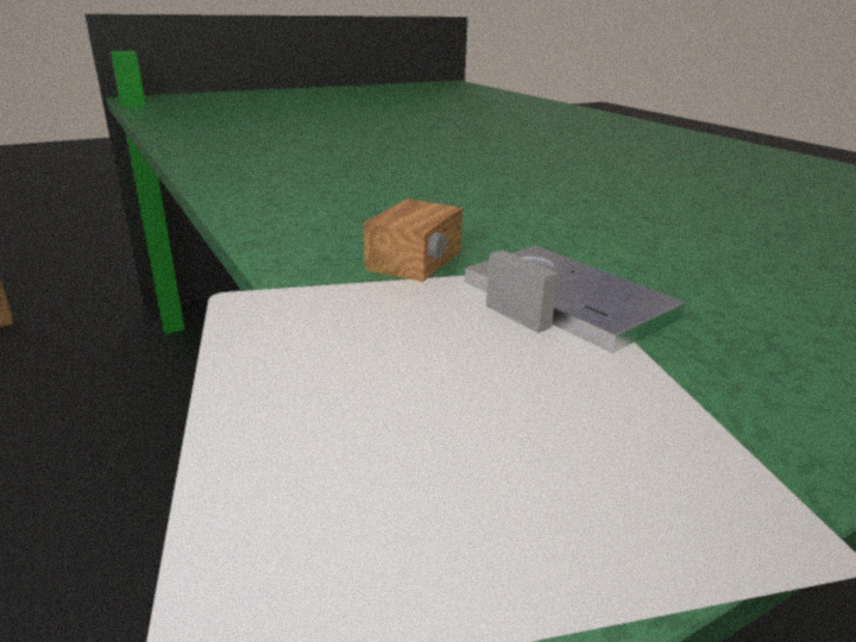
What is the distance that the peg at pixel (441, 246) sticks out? 9 mm
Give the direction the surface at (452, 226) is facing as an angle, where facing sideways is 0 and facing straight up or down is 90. 0 degrees
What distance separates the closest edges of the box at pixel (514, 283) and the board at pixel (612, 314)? 6 mm
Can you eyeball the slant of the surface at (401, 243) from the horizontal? 90 degrees
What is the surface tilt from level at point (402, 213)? 0 degrees
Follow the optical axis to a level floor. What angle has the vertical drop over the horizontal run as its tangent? 27 degrees
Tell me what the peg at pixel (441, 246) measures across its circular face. 27 mm
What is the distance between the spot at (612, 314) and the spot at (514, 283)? 91 mm
